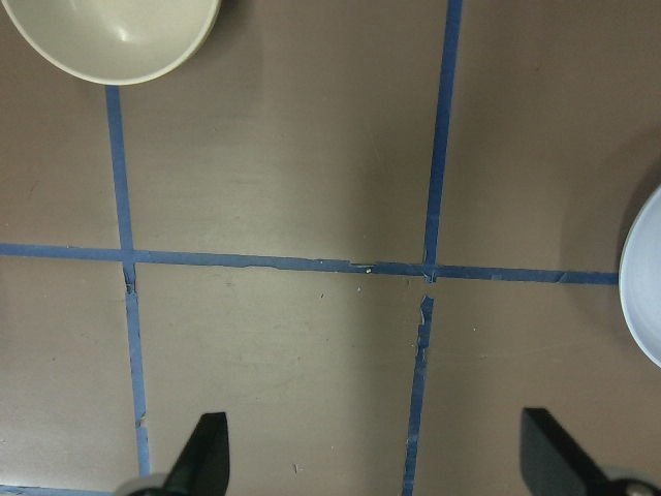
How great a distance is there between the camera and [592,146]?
348 mm

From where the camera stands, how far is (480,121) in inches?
13.60

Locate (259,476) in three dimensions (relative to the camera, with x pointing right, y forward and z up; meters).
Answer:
(-0.067, 0.436, -0.207)

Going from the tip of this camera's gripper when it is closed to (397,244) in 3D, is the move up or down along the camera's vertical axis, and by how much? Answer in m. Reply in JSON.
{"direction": "up", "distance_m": 0.062}

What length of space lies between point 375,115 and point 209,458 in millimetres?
277

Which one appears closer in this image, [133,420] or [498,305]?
[498,305]

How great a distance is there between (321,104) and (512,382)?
0.275 metres

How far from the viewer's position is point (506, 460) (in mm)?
424

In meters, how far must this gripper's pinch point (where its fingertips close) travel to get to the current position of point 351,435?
0.282

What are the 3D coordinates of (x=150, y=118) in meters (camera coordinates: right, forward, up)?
(-0.134, 0.351, 0.096)

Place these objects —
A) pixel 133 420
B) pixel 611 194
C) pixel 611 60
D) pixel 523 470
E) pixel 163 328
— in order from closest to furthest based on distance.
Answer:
pixel 523 470 < pixel 611 60 < pixel 611 194 < pixel 163 328 < pixel 133 420

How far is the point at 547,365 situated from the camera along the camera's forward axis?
39.7 cm

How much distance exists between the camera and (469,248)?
371 millimetres

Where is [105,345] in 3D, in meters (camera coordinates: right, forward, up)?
(-0.192, 0.404, -0.081)

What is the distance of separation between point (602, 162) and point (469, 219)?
10.3 cm

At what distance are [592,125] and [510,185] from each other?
69 millimetres

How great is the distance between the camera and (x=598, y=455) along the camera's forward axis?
16.53 inches

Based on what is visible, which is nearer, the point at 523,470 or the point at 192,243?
the point at 523,470

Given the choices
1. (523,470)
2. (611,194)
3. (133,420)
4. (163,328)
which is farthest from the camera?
(133,420)

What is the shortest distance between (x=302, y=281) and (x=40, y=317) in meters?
0.221

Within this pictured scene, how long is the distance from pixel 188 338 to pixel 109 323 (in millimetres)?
66

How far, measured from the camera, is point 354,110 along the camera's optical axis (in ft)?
1.134

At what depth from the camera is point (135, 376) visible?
41.1 centimetres

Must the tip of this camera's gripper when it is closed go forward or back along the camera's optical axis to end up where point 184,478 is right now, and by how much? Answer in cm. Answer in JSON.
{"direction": "back", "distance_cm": 5.0}

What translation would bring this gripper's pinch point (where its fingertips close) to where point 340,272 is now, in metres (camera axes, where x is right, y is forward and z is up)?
(-0.007, 0.220, 0.040)

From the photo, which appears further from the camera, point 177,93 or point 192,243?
point 192,243

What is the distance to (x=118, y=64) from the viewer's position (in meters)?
0.309
